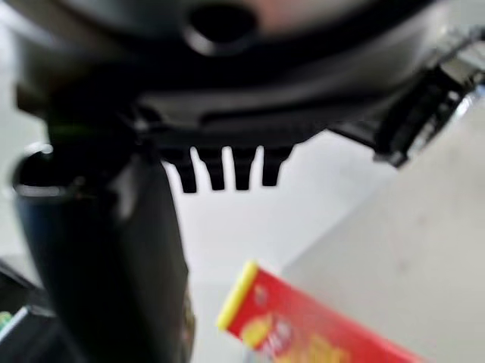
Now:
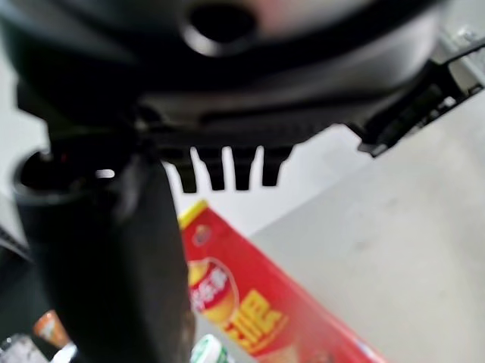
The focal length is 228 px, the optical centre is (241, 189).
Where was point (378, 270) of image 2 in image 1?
[429, 287]
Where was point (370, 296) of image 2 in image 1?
[428, 315]
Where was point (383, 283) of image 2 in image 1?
[437, 300]
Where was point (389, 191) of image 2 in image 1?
[419, 204]
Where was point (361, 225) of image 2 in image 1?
[401, 242]
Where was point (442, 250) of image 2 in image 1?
out of view
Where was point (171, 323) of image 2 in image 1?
on the gripper
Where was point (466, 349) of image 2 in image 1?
out of view
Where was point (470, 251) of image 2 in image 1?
out of view
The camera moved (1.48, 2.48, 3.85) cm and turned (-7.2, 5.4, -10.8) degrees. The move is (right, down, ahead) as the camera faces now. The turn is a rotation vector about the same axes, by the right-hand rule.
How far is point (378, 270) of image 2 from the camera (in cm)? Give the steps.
In image 1: (429, 287)
Lens distortion: small
Corrected for the turn = (429, 287) rotated by (7.2, -5.4, 10.8) degrees = (371, 277)
Disparity in x = 371 - 378 = -7 px, too small to triangulate
Depth by eye ≈ 28.8 cm
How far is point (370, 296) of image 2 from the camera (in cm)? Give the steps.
In image 1: (428, 315)
Lens distortion: small
Corrected for the turn = (428, 315) rotated by (7.2, -5.4, 10.8) degrees = (364, 300)
Disparity in x = 364 - 370 = -6 px, too small to triangulate
Depth by eye ≈ 27.0 cm
